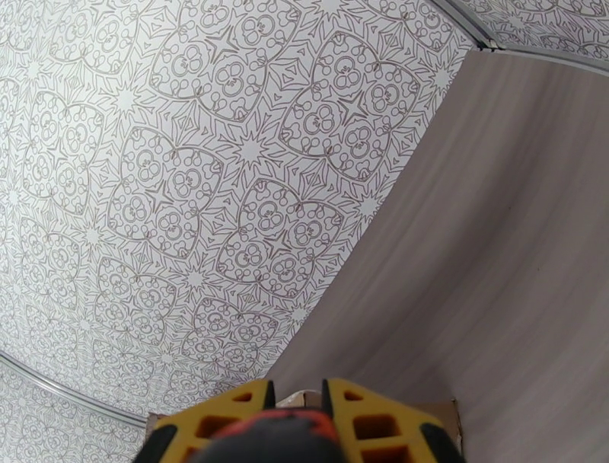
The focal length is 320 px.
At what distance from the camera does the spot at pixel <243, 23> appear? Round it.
36 cm

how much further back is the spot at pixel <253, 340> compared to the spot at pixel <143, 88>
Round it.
24 cm

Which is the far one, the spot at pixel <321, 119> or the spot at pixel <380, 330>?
The spot at pixel <321, 119>

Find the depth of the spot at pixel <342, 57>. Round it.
40 cm

